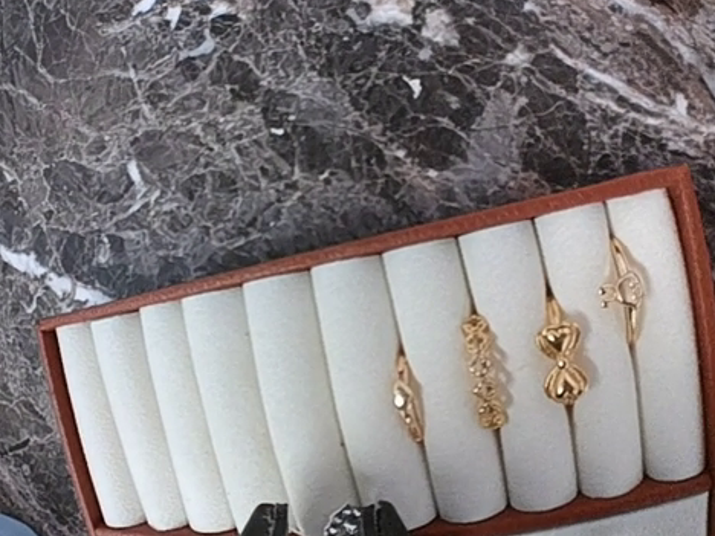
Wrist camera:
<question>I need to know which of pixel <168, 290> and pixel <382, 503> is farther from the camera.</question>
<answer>pixel <168, 290></answer>
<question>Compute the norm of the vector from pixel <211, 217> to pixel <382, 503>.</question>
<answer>8.3 cm</answer>
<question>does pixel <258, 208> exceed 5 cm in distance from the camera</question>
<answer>yes</answer>
